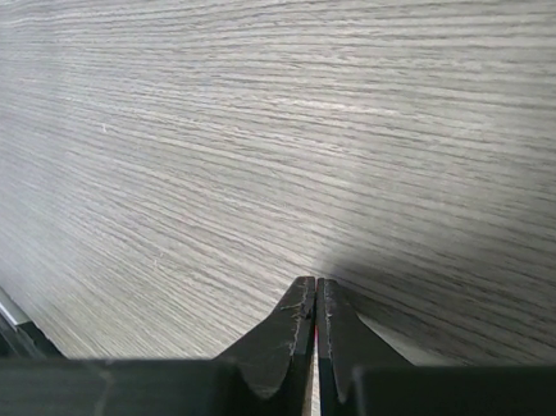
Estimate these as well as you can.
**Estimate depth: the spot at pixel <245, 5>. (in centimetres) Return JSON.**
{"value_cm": 15.9}

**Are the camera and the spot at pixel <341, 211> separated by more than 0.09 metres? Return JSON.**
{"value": true}

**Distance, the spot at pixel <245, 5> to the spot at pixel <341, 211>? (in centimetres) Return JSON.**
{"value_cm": 7.1}

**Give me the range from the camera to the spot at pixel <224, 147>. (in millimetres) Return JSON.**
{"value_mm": 179}

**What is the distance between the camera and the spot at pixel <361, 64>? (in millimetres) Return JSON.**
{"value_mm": 129}

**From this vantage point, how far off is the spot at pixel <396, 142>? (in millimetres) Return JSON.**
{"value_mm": 124}

